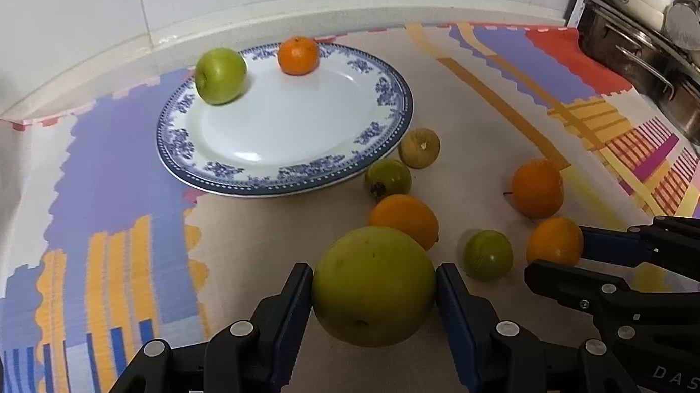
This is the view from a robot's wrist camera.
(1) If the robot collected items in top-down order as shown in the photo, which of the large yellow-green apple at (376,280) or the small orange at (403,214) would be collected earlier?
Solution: the small orange
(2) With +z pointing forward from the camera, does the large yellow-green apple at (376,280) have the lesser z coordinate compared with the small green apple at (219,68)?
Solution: yes
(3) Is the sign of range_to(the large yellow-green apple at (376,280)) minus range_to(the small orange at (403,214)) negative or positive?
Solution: negative
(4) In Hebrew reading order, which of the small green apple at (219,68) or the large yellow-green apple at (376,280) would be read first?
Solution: the large yellow-green apple
